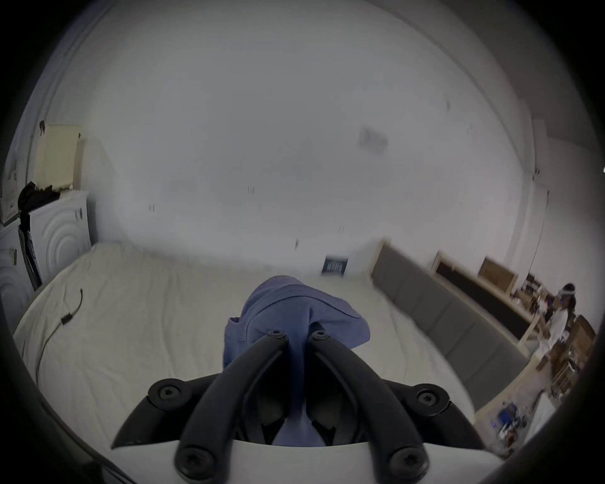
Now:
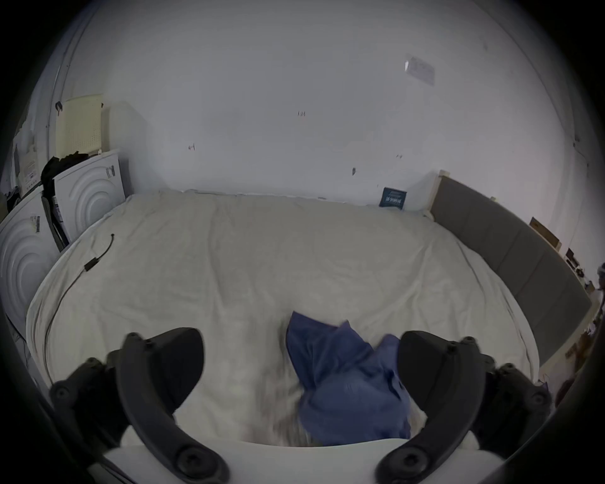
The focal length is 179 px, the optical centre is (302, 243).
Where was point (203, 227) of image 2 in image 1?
[158, 301]
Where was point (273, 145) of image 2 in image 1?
[224, 218]
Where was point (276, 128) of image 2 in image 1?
[227, 202]
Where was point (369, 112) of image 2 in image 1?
[313, 188]
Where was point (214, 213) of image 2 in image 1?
[168, 285]
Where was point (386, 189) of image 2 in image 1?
[327, 258]
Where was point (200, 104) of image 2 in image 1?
[162, 167]
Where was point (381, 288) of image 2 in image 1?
hidden
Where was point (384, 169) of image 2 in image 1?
[325, 240]
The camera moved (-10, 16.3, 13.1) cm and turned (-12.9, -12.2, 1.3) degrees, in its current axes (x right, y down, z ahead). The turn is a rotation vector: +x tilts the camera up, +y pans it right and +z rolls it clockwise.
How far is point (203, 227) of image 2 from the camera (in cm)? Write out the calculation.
Match in image 1: (158, 301)
Lens distortion: too large to triangulate
Depth by eye ≈ 57.1 cm
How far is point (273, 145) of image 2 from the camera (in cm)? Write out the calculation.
Match in image 1: (224, 218)
Lens distortion: too large to triangulate
Depth by eye ≈ 88.0 cm
